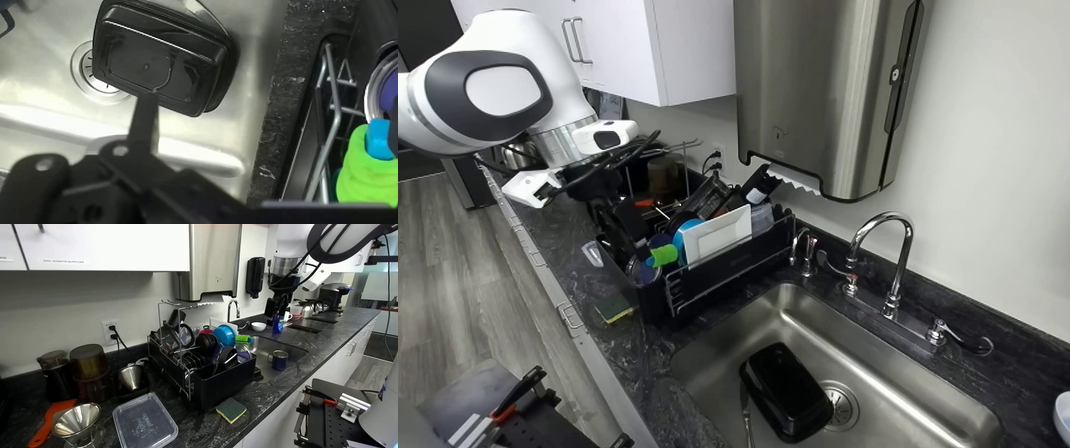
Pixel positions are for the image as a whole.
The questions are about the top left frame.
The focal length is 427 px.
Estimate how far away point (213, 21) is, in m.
0.627
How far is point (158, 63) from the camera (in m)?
0.641
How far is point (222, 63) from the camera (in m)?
0.627
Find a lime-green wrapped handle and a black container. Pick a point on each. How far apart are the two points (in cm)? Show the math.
Lime-green wrapped handle: at (369, 175), depth ≈ 24.0 cm
Black container: at (151, 61), depth ≈ 64.2 cm
Offset in the image plane ≈ 17.6 cm
Depth offset = 64.2 − 24.0 = 40.2 cm
Total distance = √(offset in the image plane² + depth offset²) = √(17.6² + 40.2²) = 43.9 cm
